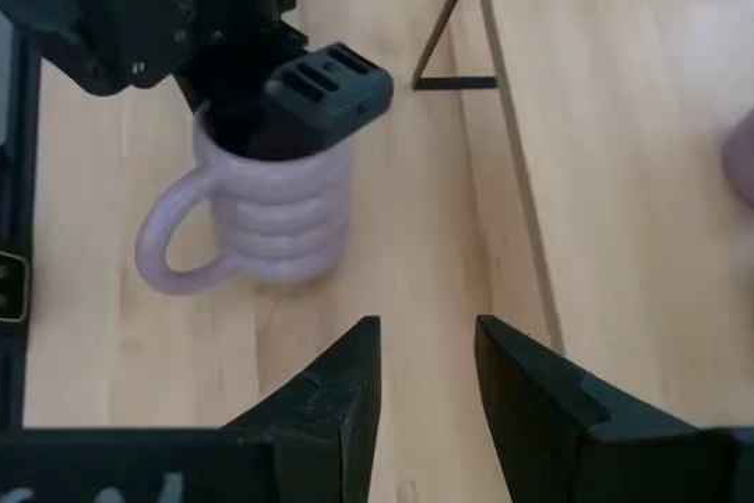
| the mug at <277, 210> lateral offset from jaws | left by 2.7 inches |
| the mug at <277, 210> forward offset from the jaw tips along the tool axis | 5.3 inches |
